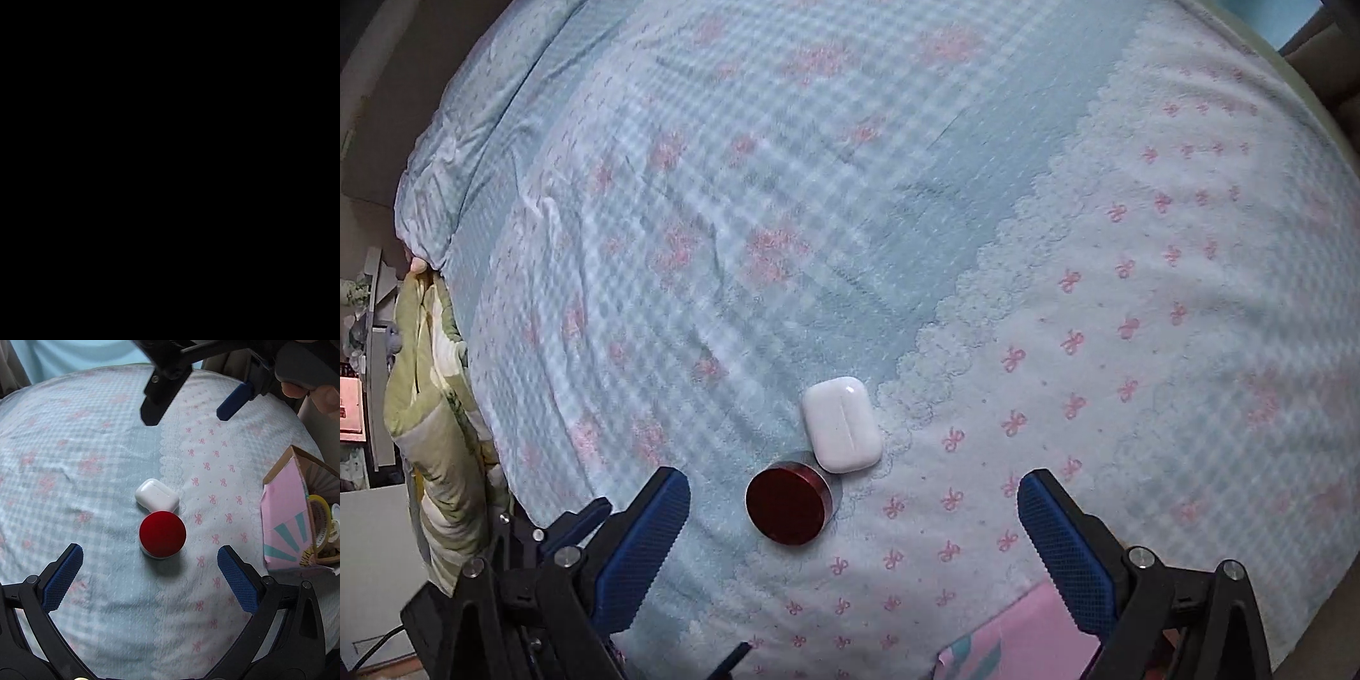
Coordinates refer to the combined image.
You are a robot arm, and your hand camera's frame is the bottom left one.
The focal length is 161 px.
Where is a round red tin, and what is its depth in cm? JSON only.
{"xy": [163, 533], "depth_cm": 18.5}
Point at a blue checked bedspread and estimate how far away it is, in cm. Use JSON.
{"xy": [72, 471], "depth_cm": 26.3}
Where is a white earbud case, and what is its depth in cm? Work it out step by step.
Pixel: (157, 496)
Edge pixels: (139, 486), (175, 510)
Size in the image = √((175 - 139)² + (510 - 486)²) = 43 px
Real size ≈ 6.3 cm
Depth = focal length · real size / size in the image = 161 · 6.3 / 43 = 23.6 cm
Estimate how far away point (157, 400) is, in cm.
9.5
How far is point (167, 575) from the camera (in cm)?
19.2
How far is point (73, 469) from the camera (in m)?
0.263
